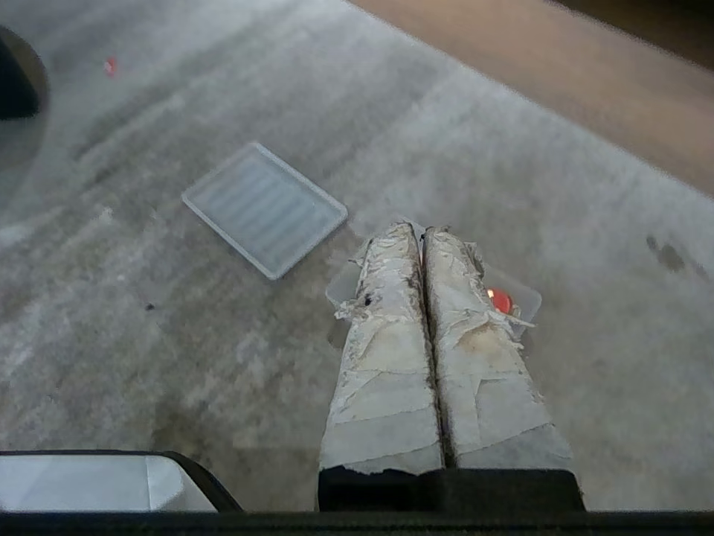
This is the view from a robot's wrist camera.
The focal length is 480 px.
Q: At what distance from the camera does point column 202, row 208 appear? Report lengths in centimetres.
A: Roughly 87.8 centimetres.
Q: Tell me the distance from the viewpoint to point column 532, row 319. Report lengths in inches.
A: Roughly 27.4 inches.
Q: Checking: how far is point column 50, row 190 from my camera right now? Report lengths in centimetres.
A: Roughly 93.9 centimetres.
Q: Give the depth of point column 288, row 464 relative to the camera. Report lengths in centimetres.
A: Roughly 65.2 centimetres.
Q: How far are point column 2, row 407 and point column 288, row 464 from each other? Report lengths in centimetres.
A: Roughly 44.9 centimetres.
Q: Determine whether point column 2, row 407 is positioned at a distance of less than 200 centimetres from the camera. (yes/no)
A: Yes.
